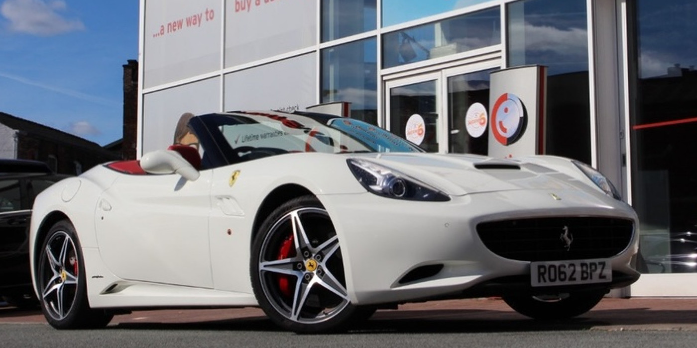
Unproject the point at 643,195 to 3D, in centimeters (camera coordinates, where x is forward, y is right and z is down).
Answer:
(999, 275, 20)

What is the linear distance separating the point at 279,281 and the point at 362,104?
790 centimetres

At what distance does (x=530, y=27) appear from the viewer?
35.8 ft

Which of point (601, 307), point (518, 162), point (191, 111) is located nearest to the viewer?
point (518, 162)

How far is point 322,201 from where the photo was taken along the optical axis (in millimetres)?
5125

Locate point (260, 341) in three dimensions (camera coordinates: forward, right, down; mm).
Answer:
(4859, -397, 760)

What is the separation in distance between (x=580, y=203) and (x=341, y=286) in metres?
1.21

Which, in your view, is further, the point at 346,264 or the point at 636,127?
the point at 636,127

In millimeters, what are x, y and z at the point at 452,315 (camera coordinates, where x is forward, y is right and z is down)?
(7348, 710, 968)

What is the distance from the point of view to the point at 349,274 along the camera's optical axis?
4965mm

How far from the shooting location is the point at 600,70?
1020 centimetres

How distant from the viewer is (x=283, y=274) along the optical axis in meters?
5.34

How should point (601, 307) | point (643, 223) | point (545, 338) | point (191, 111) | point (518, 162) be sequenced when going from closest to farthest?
point (545, 338) → point (518, 162) → point (601, 307) → point (643, 223) → point (191, 111)

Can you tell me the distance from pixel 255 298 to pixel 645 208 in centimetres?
556

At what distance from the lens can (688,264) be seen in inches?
379

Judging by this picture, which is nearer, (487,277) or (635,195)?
(487,277)

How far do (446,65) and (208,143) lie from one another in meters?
6.12

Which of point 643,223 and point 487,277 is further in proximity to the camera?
point 643,223

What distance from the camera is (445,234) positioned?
4797 millimetres

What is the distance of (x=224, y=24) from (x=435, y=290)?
11.1 metres

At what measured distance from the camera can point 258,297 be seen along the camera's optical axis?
5.38 metres

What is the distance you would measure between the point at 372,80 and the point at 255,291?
7.83 m

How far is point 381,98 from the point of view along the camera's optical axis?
12781mm
